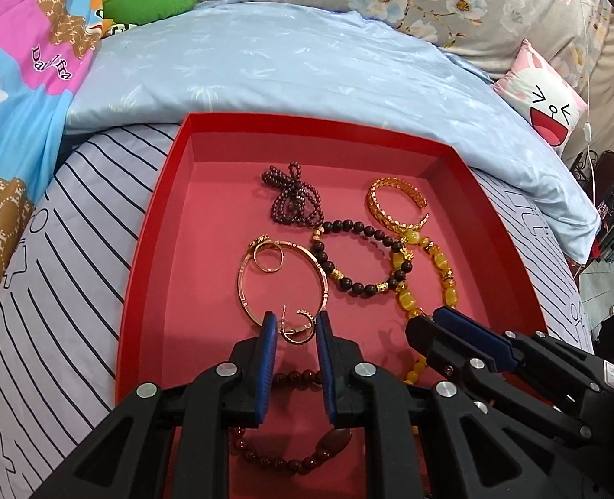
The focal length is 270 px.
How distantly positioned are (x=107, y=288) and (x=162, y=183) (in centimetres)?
7.7

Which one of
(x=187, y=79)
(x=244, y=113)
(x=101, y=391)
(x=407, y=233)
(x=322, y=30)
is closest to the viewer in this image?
(x=101, y=391)

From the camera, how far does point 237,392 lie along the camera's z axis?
69mm

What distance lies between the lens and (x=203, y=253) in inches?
6.25

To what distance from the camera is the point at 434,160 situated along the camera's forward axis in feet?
0.754

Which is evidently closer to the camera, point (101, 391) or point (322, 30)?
point (101, 391)

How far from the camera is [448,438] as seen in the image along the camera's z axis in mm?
48

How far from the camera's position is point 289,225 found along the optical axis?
7.23 inches

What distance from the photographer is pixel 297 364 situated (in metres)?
0.134

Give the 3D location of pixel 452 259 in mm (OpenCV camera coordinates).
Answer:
(121, 8, 198)

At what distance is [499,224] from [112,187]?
31.3 cm

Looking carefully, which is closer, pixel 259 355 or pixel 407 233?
pixel 259 355

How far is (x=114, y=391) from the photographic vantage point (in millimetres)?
102

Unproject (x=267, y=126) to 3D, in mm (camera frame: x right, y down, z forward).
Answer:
(-29, -93, 185)

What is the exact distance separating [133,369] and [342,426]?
83 mm

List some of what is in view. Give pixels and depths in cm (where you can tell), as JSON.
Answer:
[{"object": "dark red bead strand", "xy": [293, 198]}, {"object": "gold cuff", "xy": [397, 206], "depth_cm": 21.6}, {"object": "dark bead bracelet", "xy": [360, 263]}, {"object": "pale blue pillow", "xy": [295, 68], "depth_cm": 27.7}, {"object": "thin rose-gold bangle", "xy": [284, 271]}, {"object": "rose-gold hoop earring", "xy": [297, 332]}]

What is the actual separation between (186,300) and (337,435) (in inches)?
4.35

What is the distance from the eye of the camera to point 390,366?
0.464 ft
